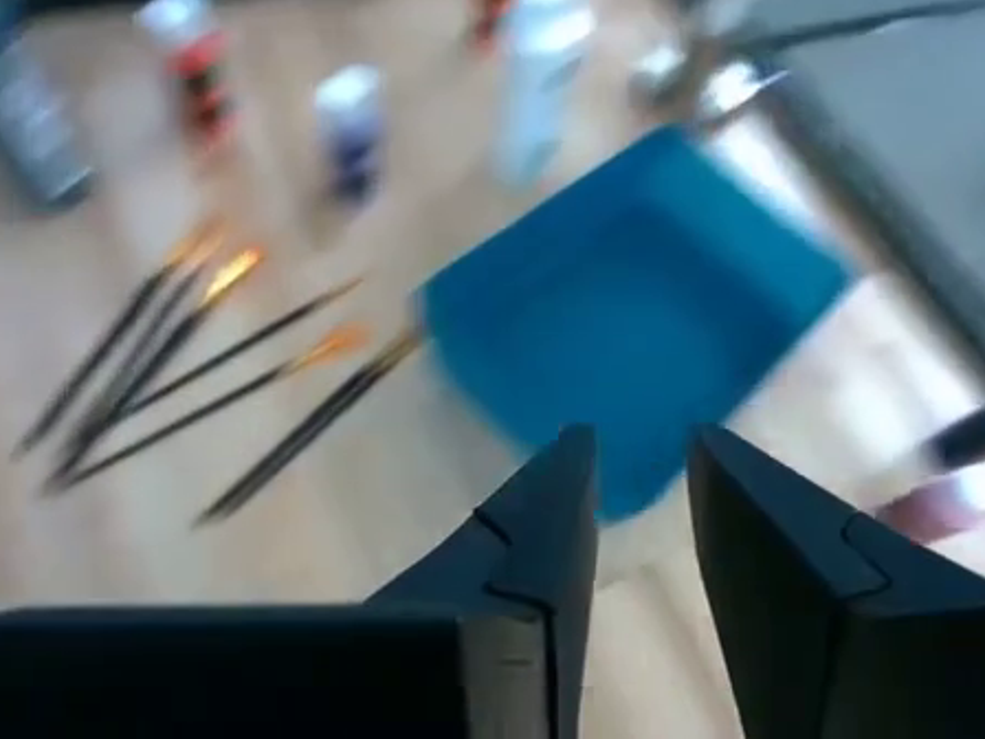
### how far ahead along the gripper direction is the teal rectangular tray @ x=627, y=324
39.5cm

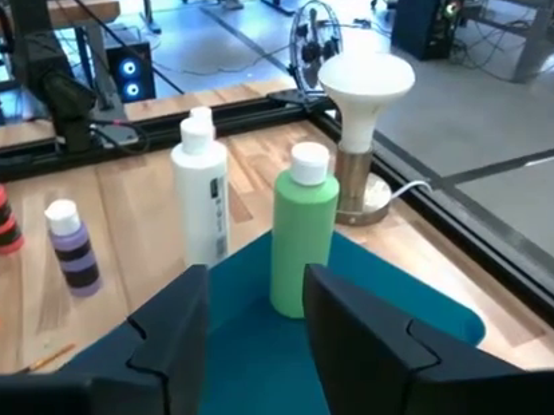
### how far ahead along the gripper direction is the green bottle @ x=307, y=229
21.4cm

